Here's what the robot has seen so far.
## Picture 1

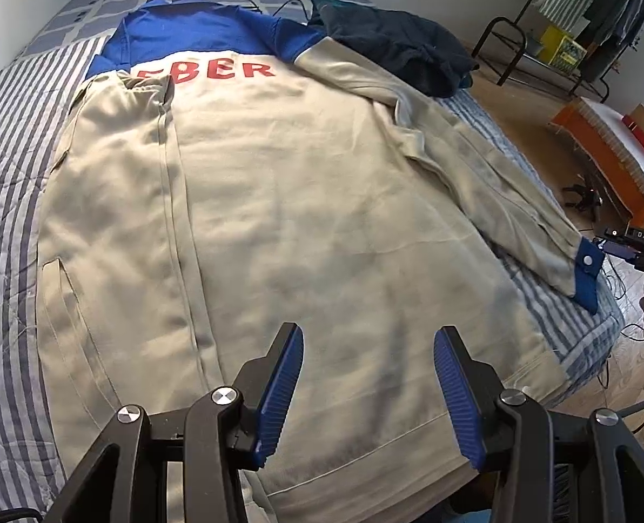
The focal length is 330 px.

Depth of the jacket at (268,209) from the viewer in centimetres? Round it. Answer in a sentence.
From where the picture was taken, the jacket at (268,209) is about 29 centimeters away.
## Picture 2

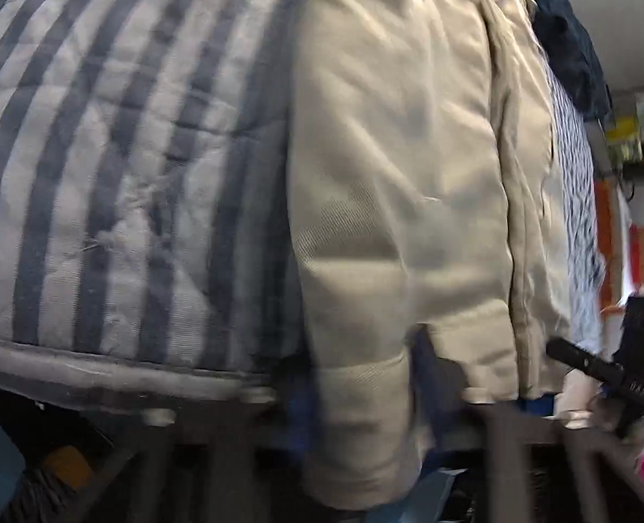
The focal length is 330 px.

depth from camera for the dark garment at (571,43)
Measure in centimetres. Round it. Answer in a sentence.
From where the picture was taken, the dark garment at (571,43) is about 37 centimeters away.
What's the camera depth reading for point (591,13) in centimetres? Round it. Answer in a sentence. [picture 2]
The depth of point (591,13) is 98 centimeters.
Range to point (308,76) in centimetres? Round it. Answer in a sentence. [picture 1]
In camera coordinates, point (308,76) has a depth of 43 centimeters.
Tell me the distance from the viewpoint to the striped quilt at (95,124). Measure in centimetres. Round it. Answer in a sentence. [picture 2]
The camera sees the striped quilt at (95,124) at a depth of 9 centimeters.
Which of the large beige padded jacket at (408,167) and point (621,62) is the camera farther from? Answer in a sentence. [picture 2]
Of the large beige padded jacket at (408,167) and point (621,62), the one sitting further away is point (621,62).
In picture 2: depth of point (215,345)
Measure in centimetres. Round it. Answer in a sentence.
Measured from the camera, point (215,345) is 11 centimeters away.
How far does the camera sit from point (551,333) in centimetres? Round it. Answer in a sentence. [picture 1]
Point (551,333) lies at roughly 30 centimeters from the camera.
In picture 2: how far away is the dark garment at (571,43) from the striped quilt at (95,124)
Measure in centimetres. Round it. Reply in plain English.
Straight-line distance, the striped quilt at (95,124) to the dark garment at (571,43): 69 centimeters.
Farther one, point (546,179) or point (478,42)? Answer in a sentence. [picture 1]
Comparing how far point (546,179) and point (478,42) are from the camera, the farther is point (478,42).
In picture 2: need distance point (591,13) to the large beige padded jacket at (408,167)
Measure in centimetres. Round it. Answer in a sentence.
Point (591,13) and the large beige padded jacket at (408,167) are 217 centimeters apart.
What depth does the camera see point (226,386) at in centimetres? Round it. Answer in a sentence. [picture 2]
The estimated depth of point (226,386) from the camera is 11 centimeters.
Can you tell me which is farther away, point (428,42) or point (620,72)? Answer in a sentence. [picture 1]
Of point (428,42) and point (620,72), the more remote from the camera is point (620,72).
